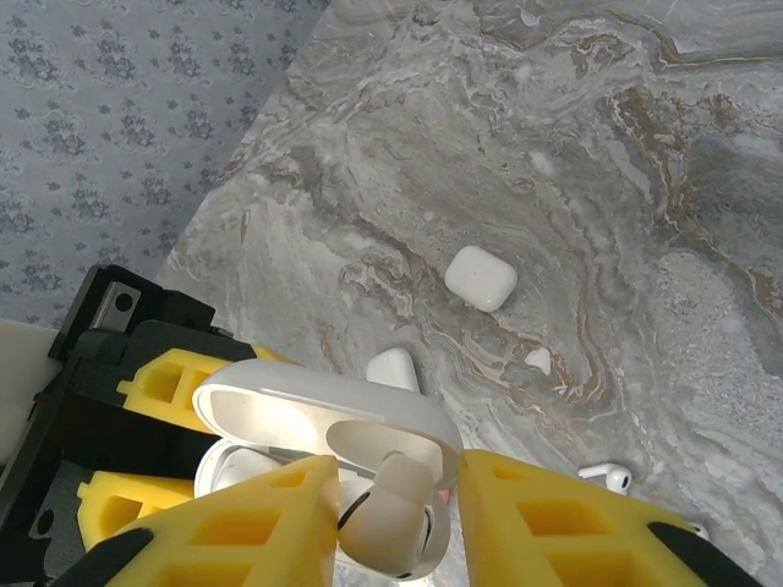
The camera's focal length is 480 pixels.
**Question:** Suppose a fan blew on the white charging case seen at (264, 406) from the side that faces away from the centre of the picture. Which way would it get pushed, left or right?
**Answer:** Right

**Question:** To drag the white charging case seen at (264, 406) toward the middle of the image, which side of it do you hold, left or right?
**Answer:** Right

